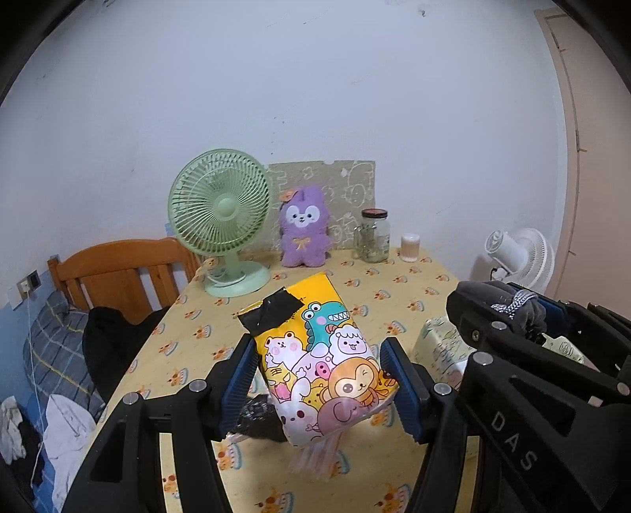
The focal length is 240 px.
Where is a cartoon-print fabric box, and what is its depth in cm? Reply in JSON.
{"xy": [323, 375], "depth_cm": 9.1}
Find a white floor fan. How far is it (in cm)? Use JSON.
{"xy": [524, 255], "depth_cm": 60.6}
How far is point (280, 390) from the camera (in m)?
0.090
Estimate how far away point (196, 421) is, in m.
0.057
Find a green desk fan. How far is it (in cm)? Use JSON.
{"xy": [220, 195], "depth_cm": 40.5}
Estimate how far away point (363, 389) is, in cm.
8.7
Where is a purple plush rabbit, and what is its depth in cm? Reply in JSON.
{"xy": [303, 219], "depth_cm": 63.0}
